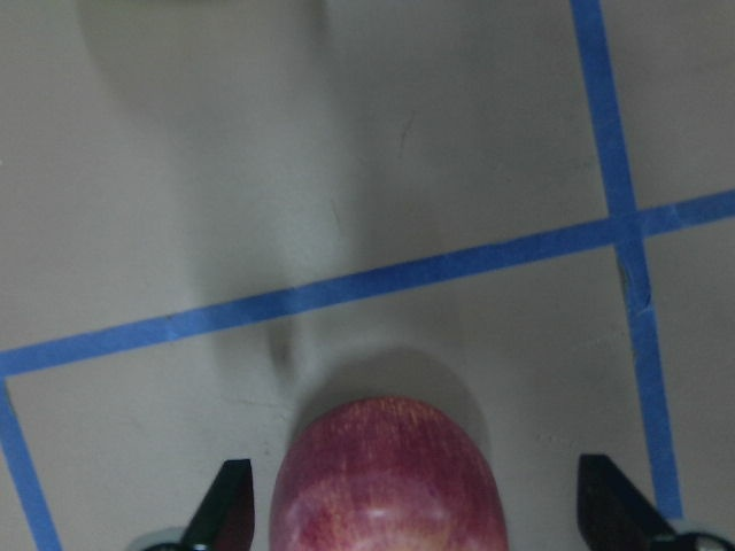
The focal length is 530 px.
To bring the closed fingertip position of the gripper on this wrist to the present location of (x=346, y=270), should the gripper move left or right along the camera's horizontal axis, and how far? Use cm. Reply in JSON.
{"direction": "left", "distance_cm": 2.1}

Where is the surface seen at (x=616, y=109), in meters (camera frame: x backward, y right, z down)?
(-0.181, 0.083, -0.057)

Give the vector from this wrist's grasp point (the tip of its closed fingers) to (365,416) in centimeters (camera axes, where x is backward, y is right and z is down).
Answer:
(-1.2, -1.4, -1.3)

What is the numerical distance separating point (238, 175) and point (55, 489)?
0.14 metres

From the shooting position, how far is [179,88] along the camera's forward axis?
0.18m

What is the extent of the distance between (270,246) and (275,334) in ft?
0.10

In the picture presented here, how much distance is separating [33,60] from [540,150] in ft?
0.57

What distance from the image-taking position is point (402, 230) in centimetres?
18.7

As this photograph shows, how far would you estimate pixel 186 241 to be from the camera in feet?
0.61

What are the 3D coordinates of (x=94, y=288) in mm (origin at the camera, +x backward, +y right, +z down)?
(-189, -98, 4)

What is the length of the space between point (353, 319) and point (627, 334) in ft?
0.33

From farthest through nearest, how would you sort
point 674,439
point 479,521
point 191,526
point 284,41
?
point 674,439 > point 284,41 > point 479,521 > point 191,526

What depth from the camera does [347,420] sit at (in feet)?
0.57

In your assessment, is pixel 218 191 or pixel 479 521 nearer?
pixel 479 521

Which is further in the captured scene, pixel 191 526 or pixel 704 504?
pixel 704 504

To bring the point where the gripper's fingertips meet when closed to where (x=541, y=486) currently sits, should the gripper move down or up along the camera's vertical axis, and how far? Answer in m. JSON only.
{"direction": "down", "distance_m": 0.021}

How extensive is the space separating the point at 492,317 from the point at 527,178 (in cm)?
5.0

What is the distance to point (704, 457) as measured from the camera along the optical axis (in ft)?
0.66

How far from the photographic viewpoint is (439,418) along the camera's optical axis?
177mm

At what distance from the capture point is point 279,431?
0.20 meters

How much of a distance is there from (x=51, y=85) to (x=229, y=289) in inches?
3.56

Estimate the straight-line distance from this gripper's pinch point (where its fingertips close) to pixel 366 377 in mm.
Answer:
43

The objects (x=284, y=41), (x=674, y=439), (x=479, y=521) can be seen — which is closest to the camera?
(x=479, y=521)

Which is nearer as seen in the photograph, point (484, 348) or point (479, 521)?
point (479, 521)

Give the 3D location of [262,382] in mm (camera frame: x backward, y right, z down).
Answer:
(-195, -40, 39)

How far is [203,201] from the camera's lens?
185mm

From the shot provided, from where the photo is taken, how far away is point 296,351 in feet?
0.63
